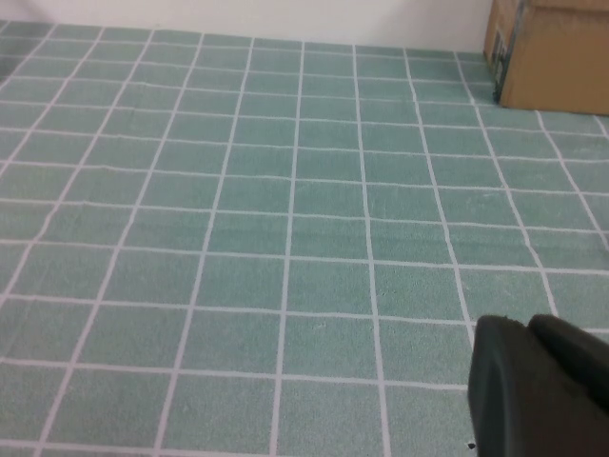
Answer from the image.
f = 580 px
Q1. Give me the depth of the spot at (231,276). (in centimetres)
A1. Approximately 33.6cm.

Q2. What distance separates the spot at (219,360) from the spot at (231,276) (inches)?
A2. Around 2.3in, point to point.

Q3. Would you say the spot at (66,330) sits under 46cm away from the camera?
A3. yes

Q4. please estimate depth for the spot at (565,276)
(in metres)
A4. 0.342m or so.

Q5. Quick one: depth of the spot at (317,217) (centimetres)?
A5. The camera is 37.9cm from the spot at (317,217).

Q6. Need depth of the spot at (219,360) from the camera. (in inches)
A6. Looks like 11.5in.

